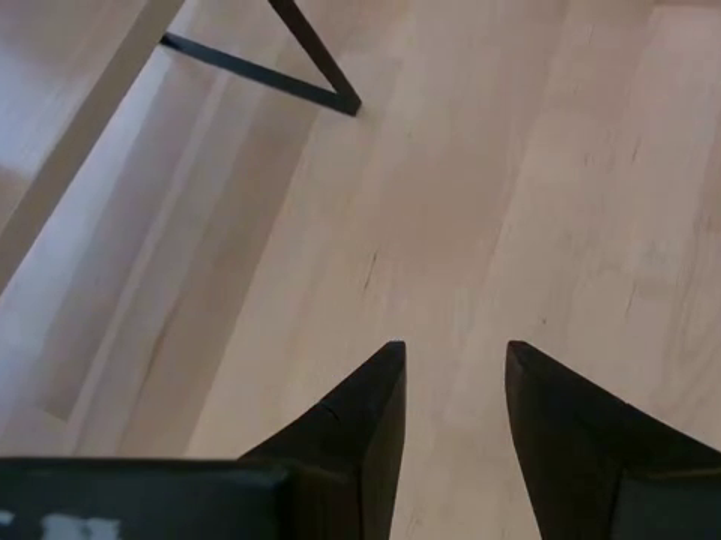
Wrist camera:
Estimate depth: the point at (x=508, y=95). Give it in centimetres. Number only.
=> 28.8
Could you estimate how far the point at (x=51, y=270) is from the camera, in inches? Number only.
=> 14.7
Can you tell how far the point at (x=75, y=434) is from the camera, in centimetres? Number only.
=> 32.9
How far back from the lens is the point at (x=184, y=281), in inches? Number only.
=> 13.1
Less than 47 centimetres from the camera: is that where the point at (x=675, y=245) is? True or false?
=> true
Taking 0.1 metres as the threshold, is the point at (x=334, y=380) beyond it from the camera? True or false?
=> true
